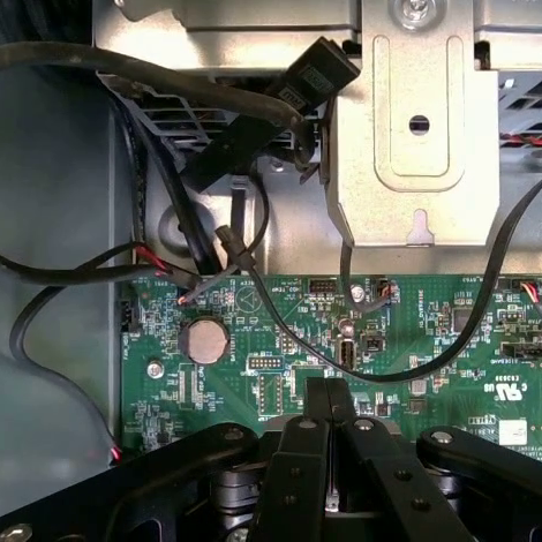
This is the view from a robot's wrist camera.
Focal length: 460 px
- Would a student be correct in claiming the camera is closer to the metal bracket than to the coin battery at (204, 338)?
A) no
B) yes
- B) yes
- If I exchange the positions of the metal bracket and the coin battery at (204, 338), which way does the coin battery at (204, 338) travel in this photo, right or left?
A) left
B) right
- B) right
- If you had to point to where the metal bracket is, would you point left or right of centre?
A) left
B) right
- B) right
